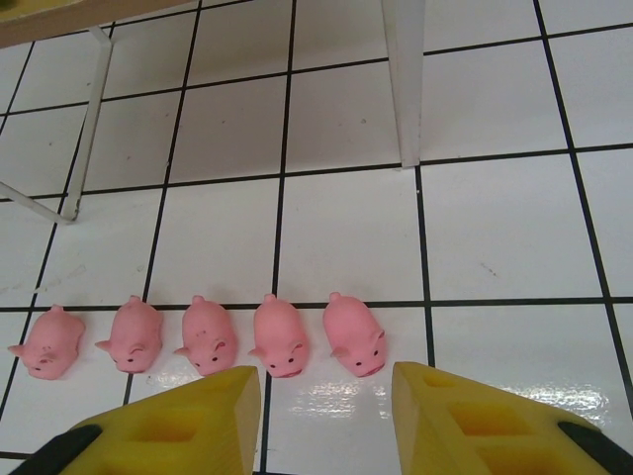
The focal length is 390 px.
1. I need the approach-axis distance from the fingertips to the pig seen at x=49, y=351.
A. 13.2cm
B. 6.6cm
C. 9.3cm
A. 13.2cm
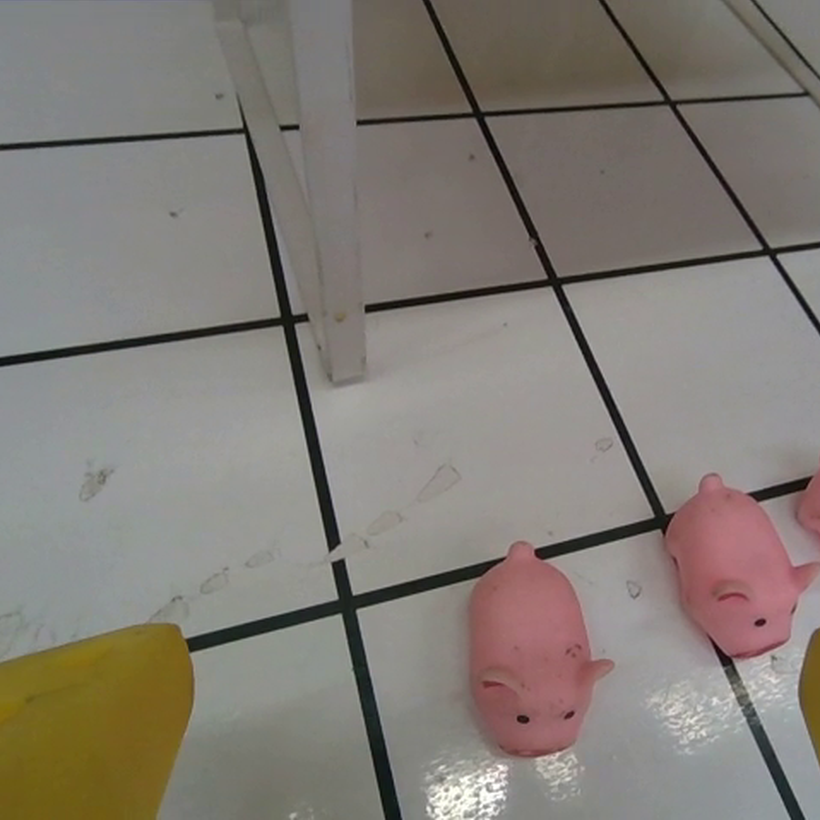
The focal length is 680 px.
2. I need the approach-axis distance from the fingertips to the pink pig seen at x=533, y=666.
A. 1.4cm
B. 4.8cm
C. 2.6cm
B. 4.8cm
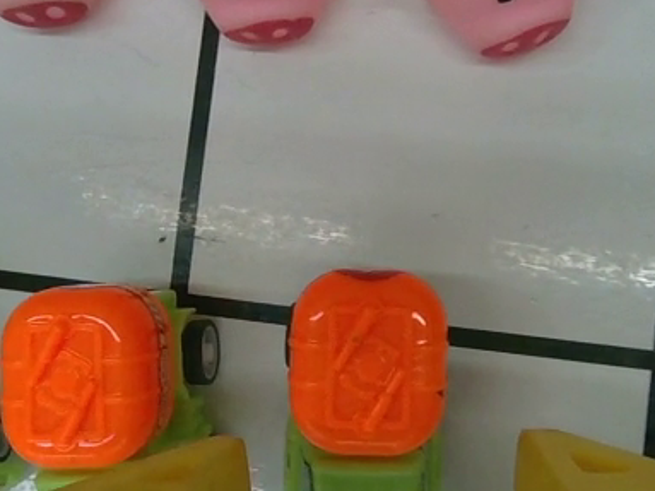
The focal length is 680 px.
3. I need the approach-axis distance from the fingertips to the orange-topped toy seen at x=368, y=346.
1.6cm
